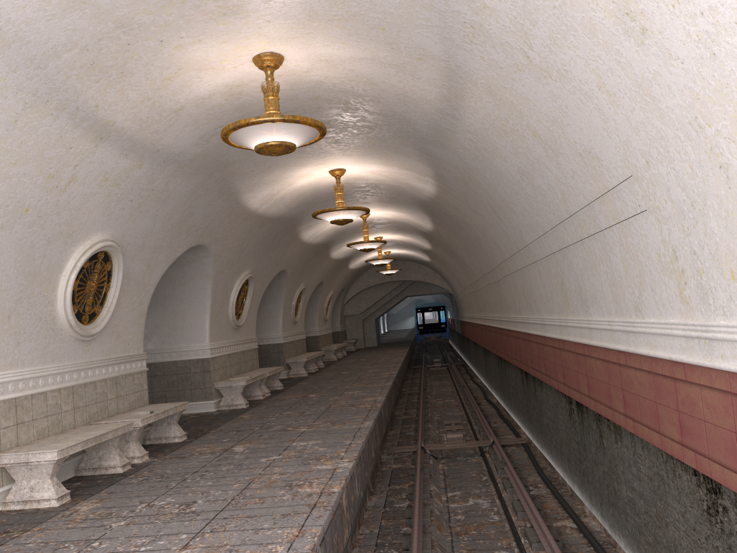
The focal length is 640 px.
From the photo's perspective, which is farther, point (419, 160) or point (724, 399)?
point (419, 160)

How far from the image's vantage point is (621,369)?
5.38 metres

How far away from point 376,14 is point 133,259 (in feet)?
16.0

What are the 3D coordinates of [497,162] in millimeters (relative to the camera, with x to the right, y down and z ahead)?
(1417, -1251, 6999)

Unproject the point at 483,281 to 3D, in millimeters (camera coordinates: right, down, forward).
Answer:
(2759, 130, 15339)

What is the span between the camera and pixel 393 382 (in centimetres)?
1418

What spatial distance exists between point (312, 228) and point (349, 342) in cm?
1519

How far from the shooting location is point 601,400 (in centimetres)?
613

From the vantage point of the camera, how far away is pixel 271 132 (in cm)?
582

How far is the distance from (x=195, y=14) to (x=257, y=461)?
14.6ft

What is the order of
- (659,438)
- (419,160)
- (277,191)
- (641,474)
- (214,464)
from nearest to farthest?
(659,438) < (641,474) < (214,464) < (419,160) < (277,191)

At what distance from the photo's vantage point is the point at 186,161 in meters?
7.86

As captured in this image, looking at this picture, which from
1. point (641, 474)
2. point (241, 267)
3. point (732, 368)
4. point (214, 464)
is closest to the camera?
point (732, 368)

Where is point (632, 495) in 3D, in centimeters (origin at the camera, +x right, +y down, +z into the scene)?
(238, 196, 573)

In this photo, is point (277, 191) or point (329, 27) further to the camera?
point (277, 191)

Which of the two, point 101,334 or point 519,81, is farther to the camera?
point 101,334

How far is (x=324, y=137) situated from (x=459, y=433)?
637 cm

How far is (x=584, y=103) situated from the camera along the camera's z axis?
4.17 m

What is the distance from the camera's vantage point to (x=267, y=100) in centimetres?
609

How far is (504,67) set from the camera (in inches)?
188

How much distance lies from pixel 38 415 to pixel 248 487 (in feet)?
7.94

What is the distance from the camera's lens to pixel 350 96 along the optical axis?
724 cm

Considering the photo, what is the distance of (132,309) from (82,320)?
127 centimetres
